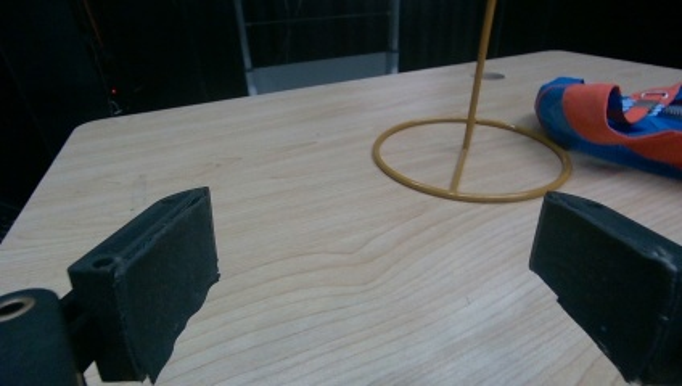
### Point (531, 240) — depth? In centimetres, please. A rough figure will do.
21

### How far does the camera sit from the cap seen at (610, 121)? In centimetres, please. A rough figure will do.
28

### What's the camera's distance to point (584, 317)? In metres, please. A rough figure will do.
0.08

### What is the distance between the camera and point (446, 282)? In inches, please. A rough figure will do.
7

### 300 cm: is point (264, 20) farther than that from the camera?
no

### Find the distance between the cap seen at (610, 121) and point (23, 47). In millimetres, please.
1445

